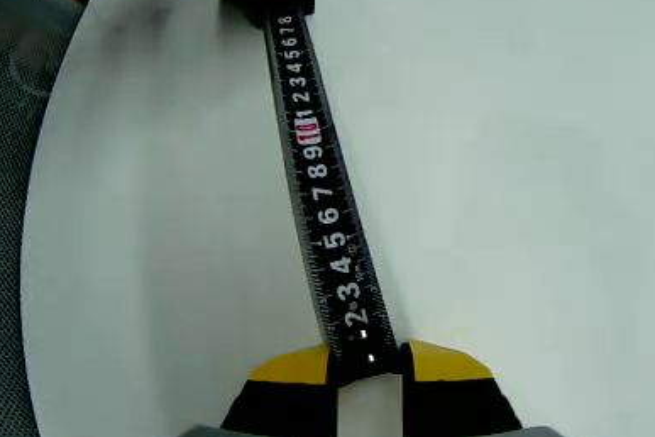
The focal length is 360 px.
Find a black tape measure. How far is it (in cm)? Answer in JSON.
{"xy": [352, 312], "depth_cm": 11.3}
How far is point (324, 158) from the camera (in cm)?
13.8
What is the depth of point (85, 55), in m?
0.210
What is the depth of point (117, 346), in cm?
12.5
